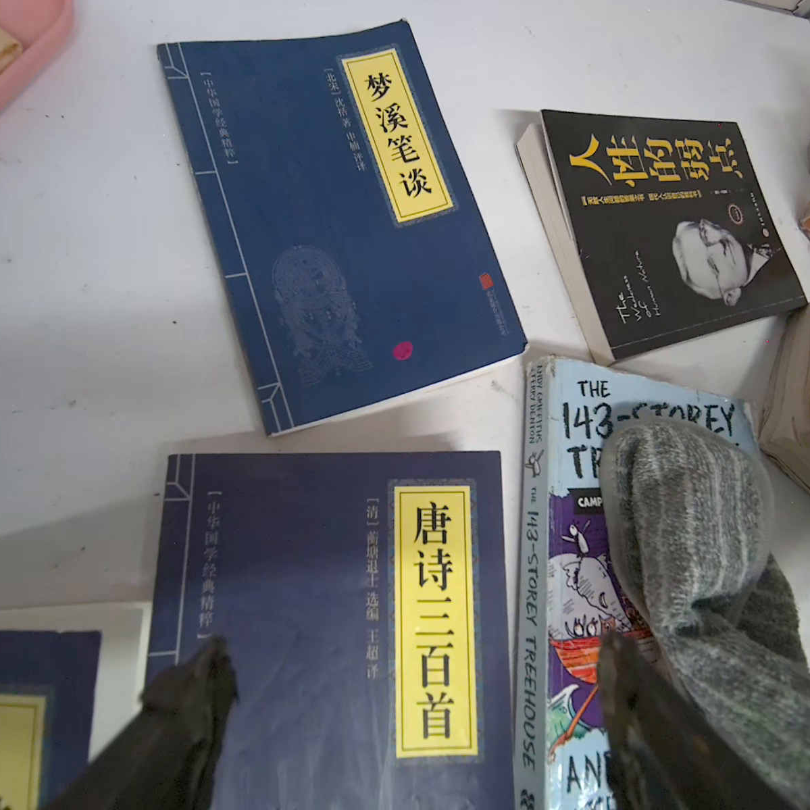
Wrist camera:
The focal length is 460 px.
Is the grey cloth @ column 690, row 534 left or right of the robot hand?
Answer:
right
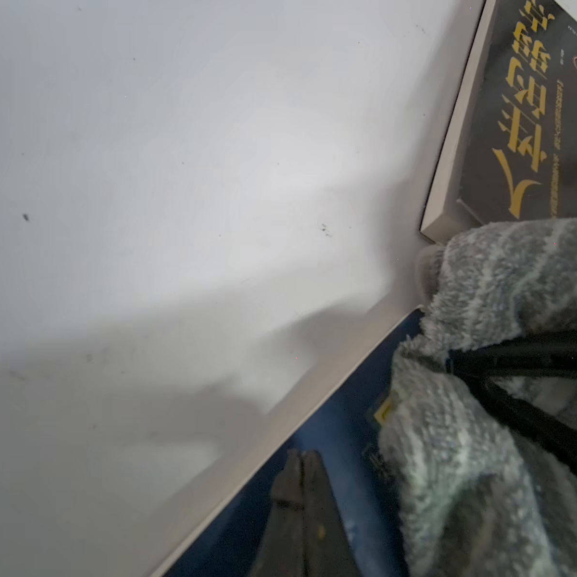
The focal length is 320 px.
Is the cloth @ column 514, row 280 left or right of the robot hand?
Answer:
right
